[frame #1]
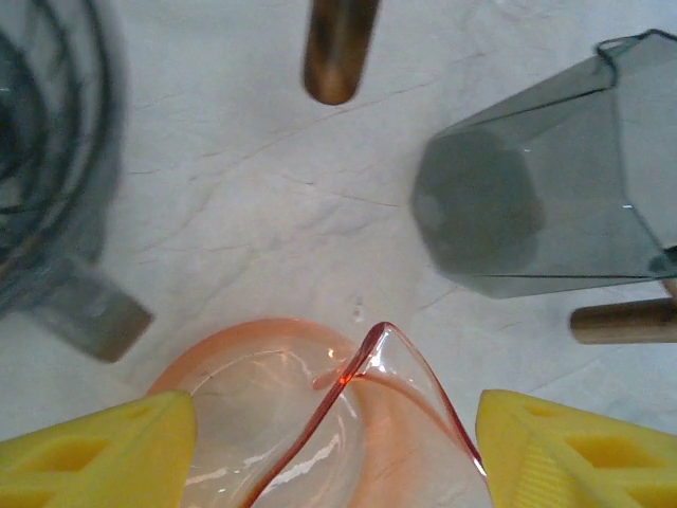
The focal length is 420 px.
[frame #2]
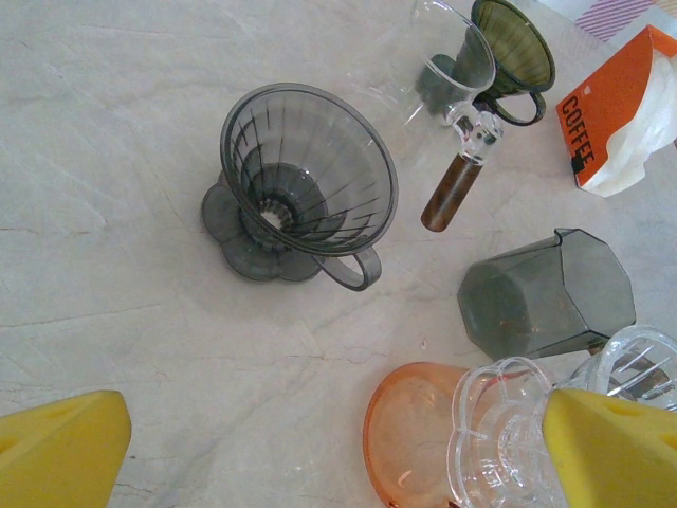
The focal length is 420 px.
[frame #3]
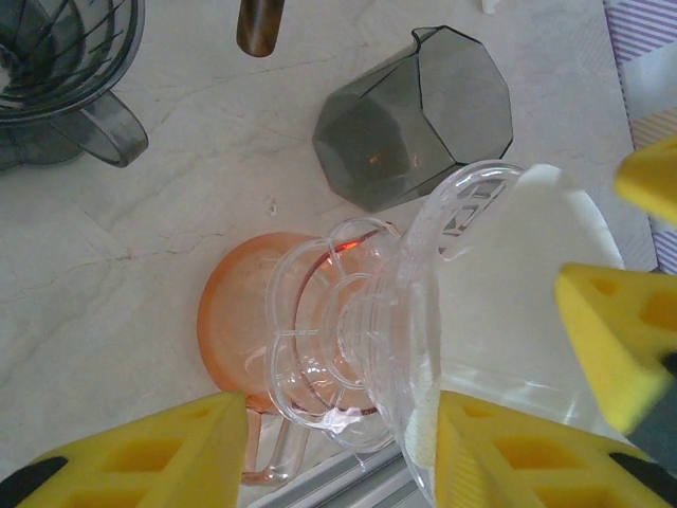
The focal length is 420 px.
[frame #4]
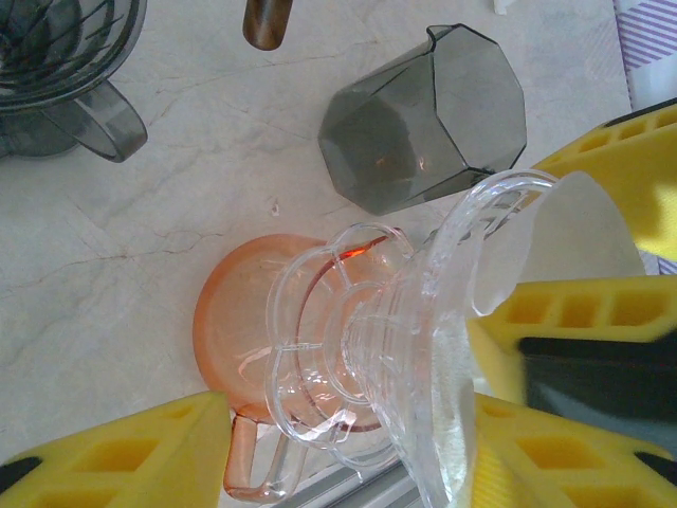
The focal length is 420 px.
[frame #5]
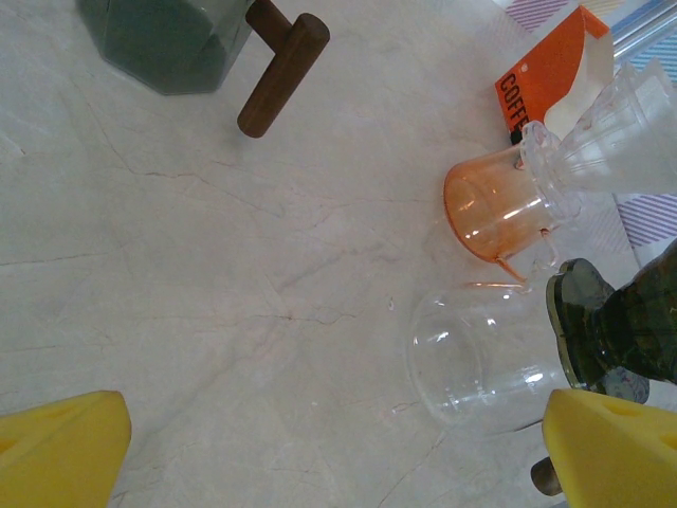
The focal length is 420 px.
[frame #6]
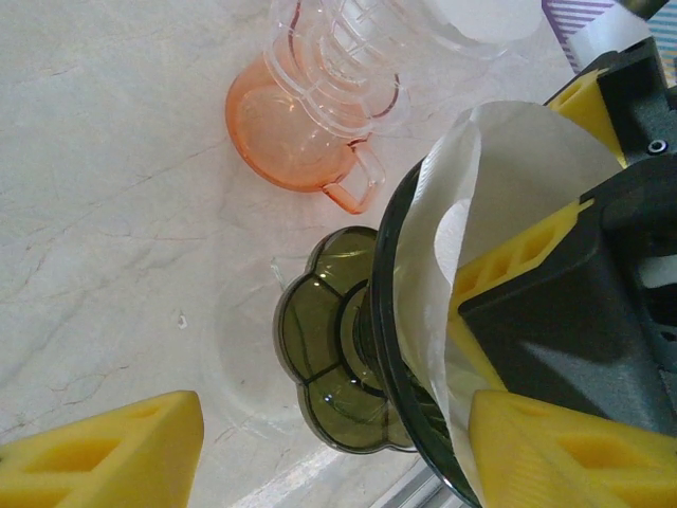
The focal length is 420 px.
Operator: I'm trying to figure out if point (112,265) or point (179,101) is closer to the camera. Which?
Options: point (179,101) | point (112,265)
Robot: point (112,265)
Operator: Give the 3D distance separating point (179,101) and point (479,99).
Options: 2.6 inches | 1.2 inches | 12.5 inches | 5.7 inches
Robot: 12.5 inches
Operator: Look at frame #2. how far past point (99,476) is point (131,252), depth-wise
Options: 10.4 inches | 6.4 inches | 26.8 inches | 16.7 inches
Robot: 6.4 inches
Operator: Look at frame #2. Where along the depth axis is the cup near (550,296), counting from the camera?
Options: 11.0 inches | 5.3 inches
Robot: 11.0 inches
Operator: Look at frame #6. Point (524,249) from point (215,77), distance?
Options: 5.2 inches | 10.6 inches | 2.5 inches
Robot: 10.6 inches
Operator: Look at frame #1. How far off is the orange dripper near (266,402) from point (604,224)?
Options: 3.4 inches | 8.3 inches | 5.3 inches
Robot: 5.3 inches
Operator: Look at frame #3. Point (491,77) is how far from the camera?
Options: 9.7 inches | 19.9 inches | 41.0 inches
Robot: 9.7 inches
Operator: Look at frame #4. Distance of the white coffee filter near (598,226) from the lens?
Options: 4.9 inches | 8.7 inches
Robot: 4.9 inches
